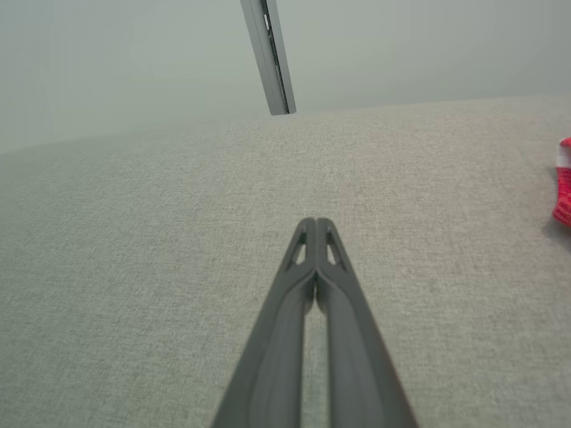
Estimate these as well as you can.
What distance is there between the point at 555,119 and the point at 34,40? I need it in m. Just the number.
0.984

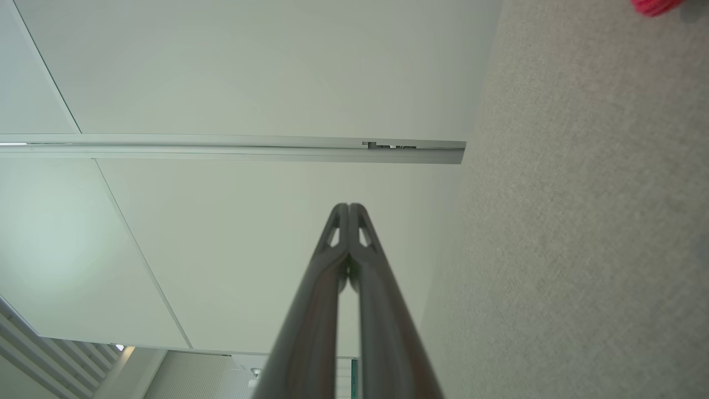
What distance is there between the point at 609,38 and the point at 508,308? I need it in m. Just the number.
0.221

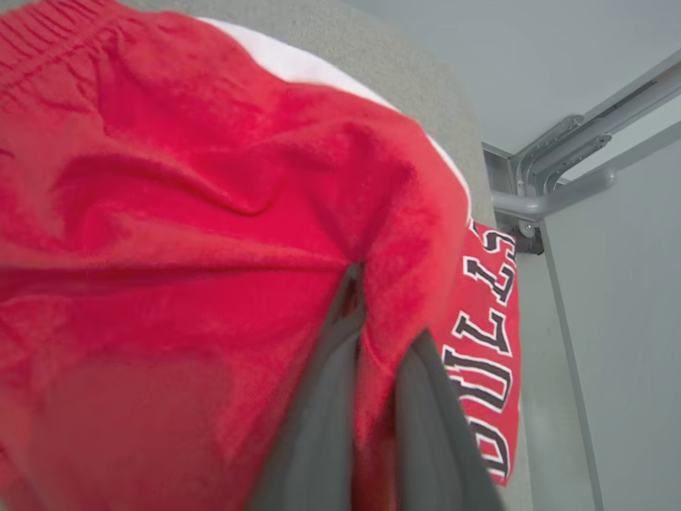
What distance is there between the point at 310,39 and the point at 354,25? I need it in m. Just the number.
0.056

